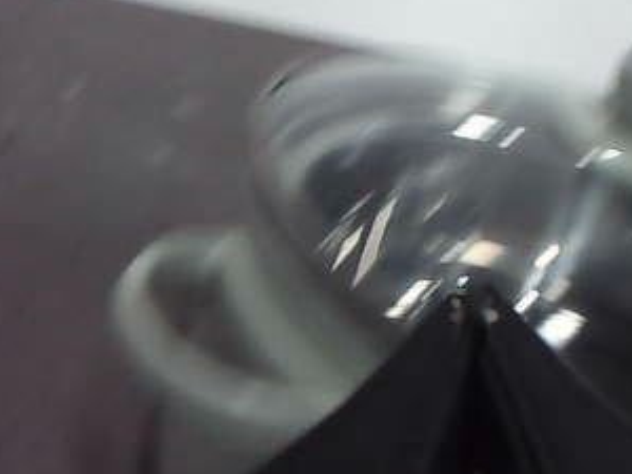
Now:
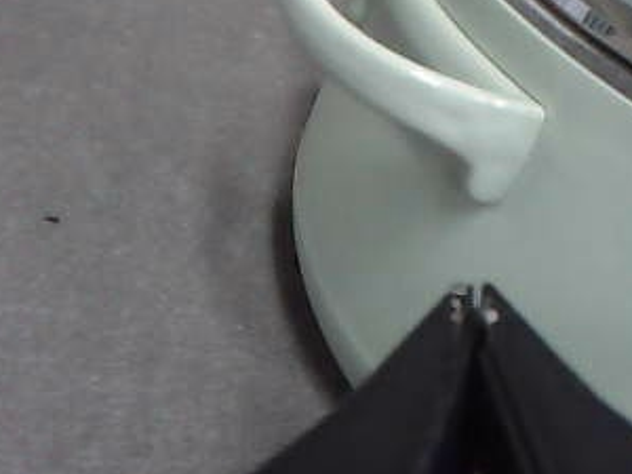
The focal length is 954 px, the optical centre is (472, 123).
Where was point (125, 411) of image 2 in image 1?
out of view
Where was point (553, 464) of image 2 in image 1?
on the gripper
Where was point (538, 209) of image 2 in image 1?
out of view
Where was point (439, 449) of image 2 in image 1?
on the gripper
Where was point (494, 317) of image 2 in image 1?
on the gripper
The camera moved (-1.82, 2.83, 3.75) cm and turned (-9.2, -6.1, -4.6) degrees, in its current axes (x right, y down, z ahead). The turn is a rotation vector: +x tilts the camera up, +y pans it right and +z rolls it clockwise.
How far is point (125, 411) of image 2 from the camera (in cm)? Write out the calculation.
Same point in image 1: out of view, so can't triangulate
Depth ≈ 23.7 cm
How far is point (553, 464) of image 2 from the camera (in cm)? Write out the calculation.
Same point in image 1: it moves with the camera, so can't triangulate
Depth ≈ 8.3 cm
